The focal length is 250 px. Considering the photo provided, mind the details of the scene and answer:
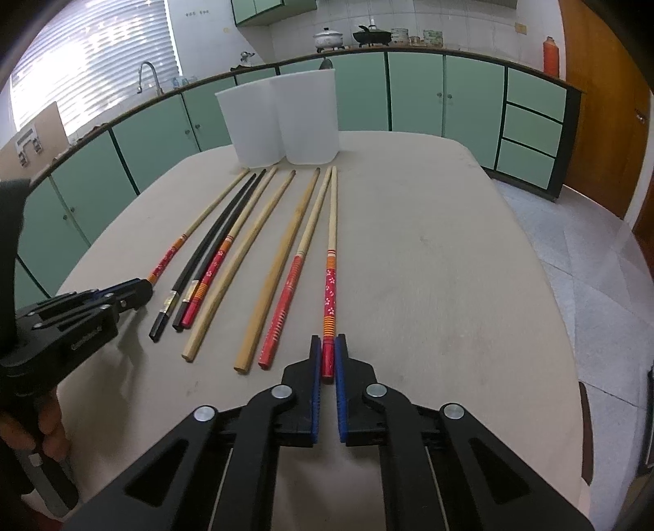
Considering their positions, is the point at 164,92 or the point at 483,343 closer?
the point at 483,343

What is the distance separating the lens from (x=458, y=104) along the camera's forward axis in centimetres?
103.0

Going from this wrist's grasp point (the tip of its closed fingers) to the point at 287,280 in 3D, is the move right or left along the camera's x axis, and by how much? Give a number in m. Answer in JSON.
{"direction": "left", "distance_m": 0.026}

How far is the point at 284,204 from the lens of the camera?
225 millimetres

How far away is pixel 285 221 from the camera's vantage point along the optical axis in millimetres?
205

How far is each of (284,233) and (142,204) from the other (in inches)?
12.10

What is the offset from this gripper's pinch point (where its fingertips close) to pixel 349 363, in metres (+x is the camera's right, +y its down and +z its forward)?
(0.008, -0.003, -0.035)

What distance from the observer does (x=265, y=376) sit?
11.5cm

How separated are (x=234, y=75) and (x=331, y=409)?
1.949 m

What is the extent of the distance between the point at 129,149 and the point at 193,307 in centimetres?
148.1

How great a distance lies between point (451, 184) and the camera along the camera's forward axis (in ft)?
0.721

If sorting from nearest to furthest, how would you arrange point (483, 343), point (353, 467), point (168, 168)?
1. point (353, 467)
2. point (483, 343)
3. point (168, 168)

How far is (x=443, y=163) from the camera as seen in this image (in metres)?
0.259

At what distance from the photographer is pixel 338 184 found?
239 millimetres

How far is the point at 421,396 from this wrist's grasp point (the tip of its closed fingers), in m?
0.054

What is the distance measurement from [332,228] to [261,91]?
0.642ft

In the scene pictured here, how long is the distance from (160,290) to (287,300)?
0.113m

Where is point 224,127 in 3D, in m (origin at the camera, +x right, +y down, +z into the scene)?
(-0.695, -1.019, 1.373)

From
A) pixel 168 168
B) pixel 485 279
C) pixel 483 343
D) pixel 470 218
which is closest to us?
pixel 483 343

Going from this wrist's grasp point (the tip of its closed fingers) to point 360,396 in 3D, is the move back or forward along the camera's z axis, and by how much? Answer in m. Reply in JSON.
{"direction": "back", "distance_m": 0.054}

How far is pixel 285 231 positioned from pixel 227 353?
10.6 cm

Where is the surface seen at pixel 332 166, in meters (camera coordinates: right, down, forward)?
(0.006, -0.131, 0.274)

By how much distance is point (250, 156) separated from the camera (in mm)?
294

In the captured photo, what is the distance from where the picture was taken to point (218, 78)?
1145 mm

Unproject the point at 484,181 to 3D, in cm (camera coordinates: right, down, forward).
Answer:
(17.3, -10.6, 22.1)

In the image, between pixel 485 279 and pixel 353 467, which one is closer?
pixel 353 467

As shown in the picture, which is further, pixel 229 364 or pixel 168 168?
pixel 168 168
